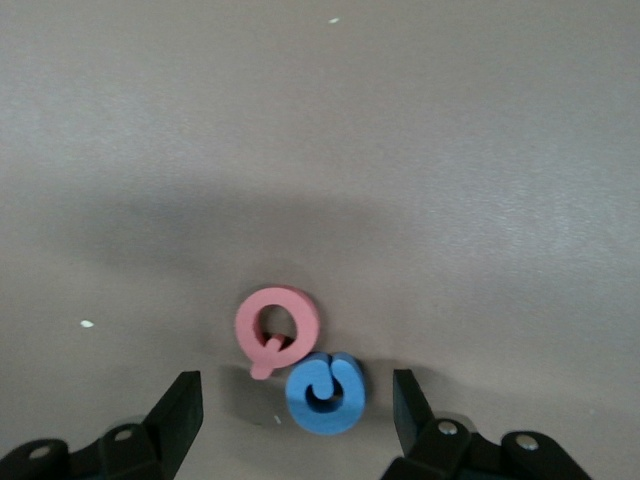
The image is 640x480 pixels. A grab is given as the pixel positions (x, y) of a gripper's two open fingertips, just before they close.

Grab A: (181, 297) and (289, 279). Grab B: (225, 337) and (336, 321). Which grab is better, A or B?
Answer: B

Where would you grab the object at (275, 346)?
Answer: [[270, 266], [331, 444]]

